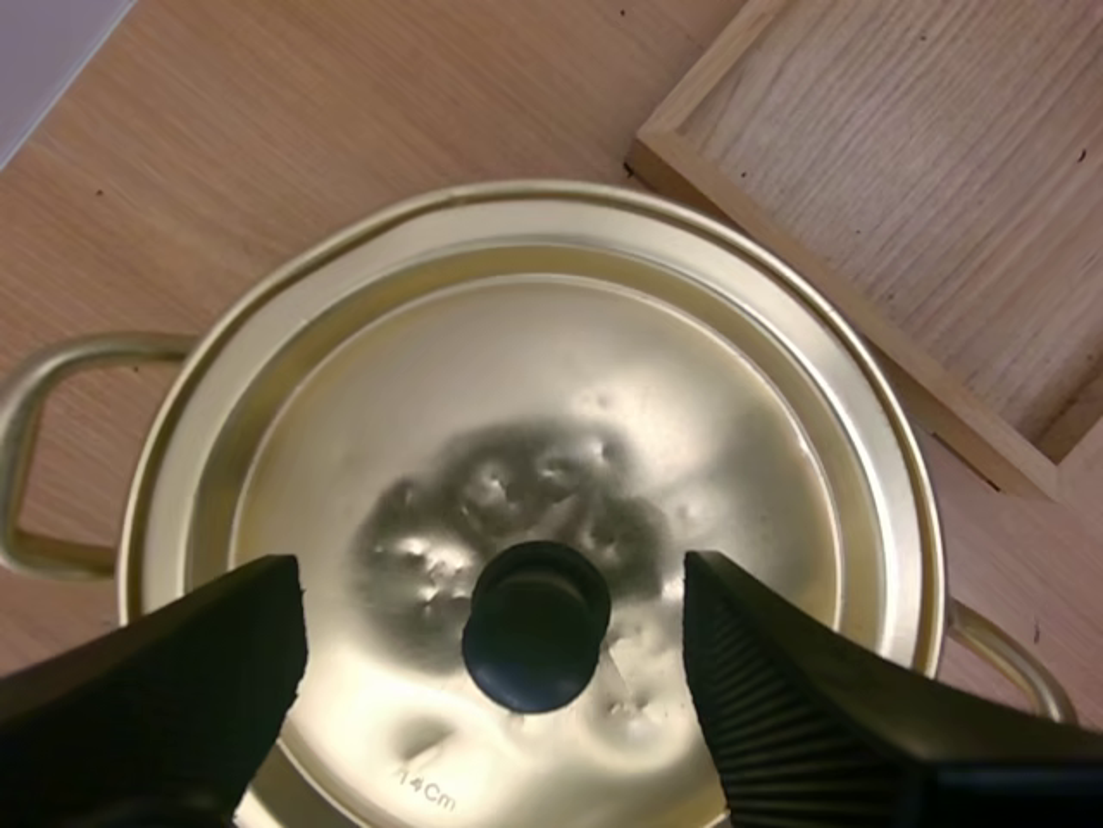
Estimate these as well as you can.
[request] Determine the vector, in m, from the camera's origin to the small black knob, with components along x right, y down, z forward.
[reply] (-0.004, 0.035, 0.112)
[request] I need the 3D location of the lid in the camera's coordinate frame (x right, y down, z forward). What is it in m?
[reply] (-0.012, -0.010, 0.141)
